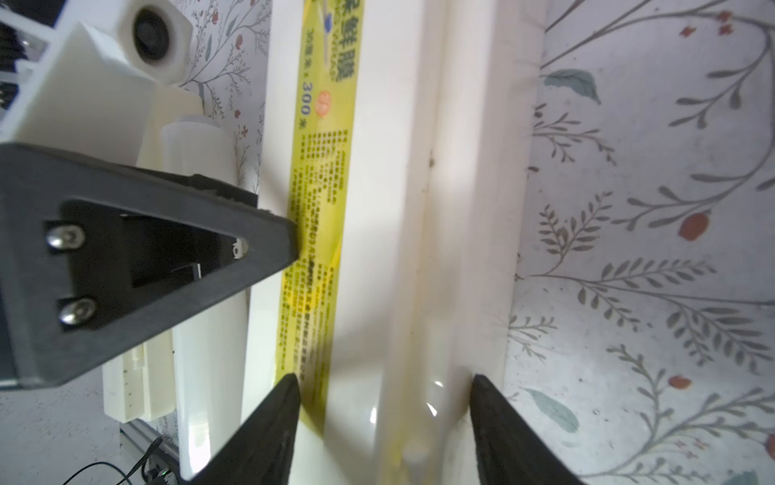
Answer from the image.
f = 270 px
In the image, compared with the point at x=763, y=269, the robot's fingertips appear lower.
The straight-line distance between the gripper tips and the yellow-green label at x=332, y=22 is 12.1 centimetres.
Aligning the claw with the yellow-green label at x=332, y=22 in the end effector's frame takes 1.9 centimetres left and 10.8 centimetres up.
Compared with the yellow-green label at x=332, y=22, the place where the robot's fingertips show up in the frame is lower.
